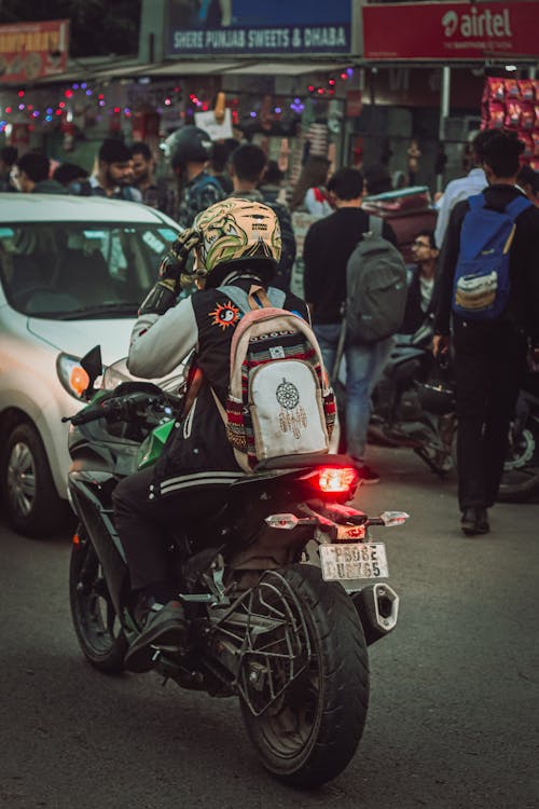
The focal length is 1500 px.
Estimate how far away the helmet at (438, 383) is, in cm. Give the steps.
Edge pixels: (434, 360), (442, 415)
Real span ≈ 34.8 cm
Apparent span = √((442 − 434)² + (415 − 360)²) = 56 px
Depth = focal length × real span / apparent span = 1500 × 34.8 / 56 = 932.1 cm
